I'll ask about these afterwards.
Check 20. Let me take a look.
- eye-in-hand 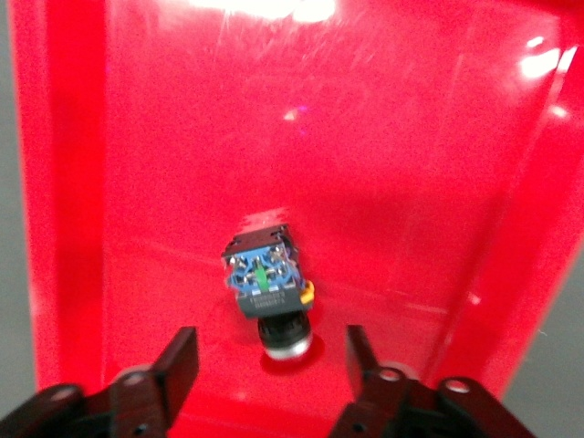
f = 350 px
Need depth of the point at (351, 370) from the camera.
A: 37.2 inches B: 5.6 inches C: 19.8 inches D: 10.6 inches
B
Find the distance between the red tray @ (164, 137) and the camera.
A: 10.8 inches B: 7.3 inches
B
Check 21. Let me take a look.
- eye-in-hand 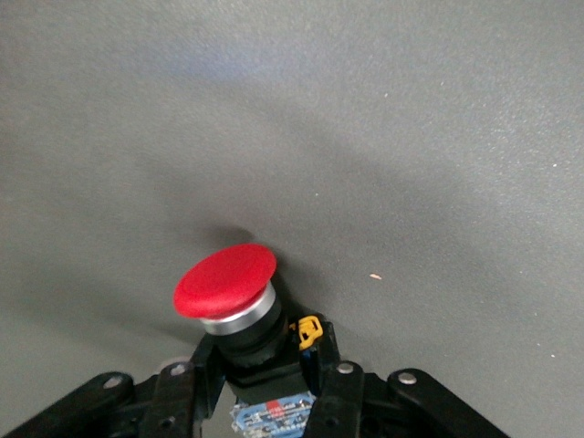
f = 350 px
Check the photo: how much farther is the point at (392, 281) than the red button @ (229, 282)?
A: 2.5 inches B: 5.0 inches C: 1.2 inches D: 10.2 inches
C
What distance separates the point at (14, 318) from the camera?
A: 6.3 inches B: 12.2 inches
A
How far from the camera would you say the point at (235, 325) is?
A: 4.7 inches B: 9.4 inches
A
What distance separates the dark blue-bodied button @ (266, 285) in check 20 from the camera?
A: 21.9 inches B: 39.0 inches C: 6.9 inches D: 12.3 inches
C
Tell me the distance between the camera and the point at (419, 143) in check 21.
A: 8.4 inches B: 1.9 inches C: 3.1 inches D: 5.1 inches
D
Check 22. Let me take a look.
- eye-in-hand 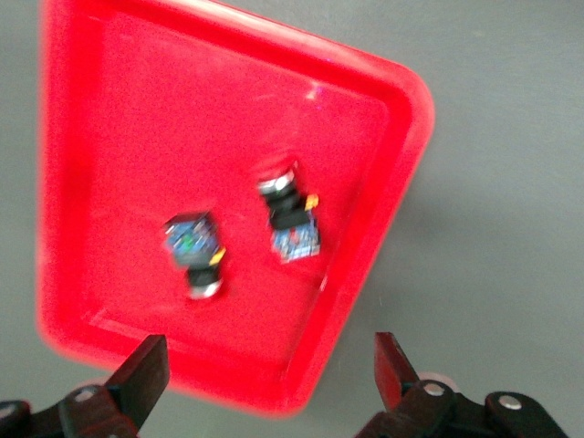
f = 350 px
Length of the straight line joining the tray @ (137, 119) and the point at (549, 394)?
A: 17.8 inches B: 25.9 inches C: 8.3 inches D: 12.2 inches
A
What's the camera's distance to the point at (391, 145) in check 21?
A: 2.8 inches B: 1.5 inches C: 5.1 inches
C
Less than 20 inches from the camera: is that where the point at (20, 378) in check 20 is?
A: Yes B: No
A
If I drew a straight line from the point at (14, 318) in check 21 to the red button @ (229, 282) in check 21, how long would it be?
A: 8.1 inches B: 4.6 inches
B
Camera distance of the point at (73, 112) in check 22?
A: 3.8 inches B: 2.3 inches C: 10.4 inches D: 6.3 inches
C
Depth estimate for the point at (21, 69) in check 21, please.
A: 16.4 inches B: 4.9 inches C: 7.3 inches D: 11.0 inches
B
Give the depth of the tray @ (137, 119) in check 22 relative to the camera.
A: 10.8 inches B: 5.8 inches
A
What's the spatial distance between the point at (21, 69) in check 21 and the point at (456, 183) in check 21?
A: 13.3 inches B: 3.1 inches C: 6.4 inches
C
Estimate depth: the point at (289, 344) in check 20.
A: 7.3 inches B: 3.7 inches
A
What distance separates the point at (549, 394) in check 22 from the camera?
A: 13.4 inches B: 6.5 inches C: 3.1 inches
A
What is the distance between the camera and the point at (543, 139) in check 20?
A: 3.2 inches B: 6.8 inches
B
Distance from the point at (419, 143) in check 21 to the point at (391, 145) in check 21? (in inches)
0.4 inches
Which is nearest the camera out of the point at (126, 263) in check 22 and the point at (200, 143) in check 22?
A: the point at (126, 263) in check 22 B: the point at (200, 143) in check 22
B
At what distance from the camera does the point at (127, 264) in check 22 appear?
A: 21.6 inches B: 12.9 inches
B
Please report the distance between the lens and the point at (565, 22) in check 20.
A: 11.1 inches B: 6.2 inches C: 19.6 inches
B
